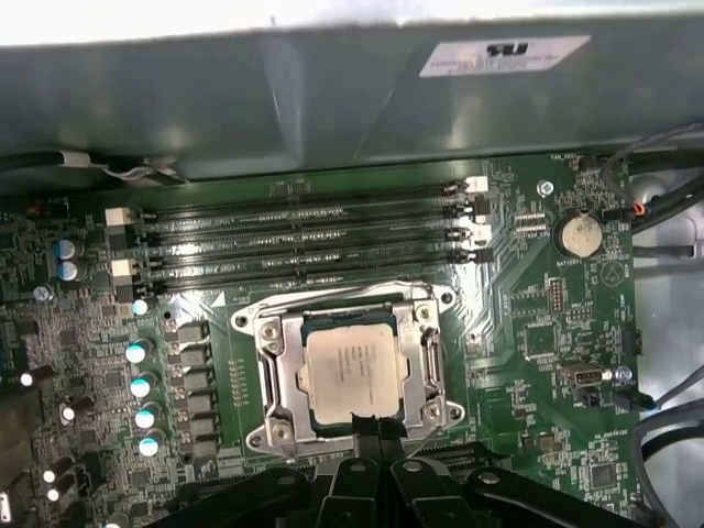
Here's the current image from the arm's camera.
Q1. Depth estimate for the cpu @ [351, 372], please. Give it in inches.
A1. 7.7 inches from the camera.

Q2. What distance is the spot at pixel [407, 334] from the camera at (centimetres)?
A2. The depth is 19.8 centimetres.

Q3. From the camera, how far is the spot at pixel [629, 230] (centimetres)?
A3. Depth: 21.4 centimetres.

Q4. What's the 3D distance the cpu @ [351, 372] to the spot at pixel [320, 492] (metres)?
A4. Looks like 0.091 metres.

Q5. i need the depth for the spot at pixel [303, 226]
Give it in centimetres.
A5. Looks like 19.6 centimetres.

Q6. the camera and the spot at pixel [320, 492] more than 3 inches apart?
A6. Yes

